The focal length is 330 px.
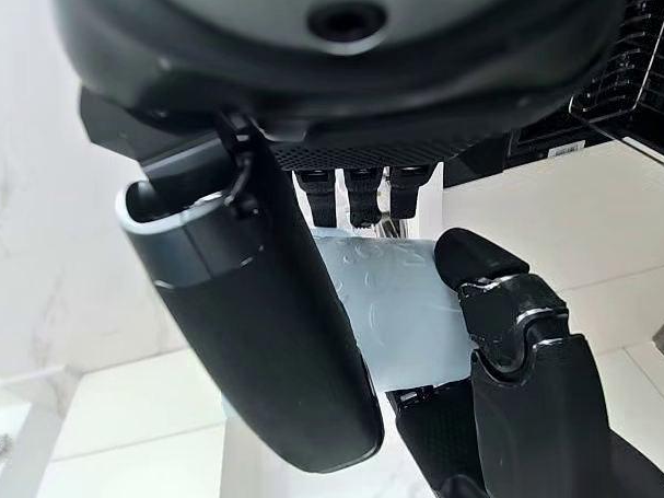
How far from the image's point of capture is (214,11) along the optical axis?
4.3 cm

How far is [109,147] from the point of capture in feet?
0.196

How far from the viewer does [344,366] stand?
83mm

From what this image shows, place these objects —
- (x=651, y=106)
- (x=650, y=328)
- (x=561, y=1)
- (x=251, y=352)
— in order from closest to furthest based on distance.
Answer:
(x=561, y=1) → (x=251, y=352) → (x=651, y=106) → (x=650, y=328)

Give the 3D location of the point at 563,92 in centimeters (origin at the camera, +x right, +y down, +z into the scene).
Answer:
(4.0, -2.7, 5.9)

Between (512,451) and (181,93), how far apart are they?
0.466 ft

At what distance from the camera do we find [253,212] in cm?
6.3

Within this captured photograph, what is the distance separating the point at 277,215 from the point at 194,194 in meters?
0.016

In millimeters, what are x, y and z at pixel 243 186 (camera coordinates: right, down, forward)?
(-17, -12, 62)

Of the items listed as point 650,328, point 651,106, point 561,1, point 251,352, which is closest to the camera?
point 561,1

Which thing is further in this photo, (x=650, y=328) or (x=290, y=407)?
(x=650, y=328)

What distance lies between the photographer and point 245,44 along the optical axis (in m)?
0.046

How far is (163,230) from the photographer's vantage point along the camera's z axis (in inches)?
2.39

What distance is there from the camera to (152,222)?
62 mm

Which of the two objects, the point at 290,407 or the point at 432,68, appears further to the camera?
the point at 290,407

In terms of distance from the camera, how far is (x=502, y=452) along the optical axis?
0.388ft

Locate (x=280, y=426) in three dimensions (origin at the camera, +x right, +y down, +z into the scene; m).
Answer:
(-0.013, 0.044, 0.081)

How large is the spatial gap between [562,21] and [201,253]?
6.8 centimetres

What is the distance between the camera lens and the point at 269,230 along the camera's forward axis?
66mm

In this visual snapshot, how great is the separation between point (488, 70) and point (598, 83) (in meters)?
0.619

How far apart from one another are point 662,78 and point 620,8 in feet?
2.089

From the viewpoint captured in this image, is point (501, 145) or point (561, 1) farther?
point (501, 145)

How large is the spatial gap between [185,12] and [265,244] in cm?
3.8
